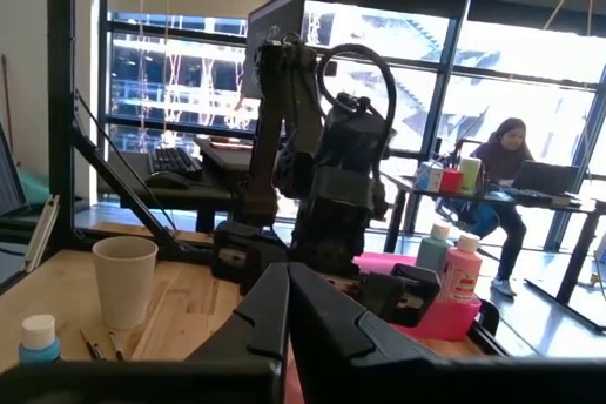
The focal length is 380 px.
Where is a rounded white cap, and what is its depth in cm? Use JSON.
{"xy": [39, 324], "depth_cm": 33.9}
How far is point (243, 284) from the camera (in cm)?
32.3
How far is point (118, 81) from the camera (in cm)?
344.0
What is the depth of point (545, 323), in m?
2.43
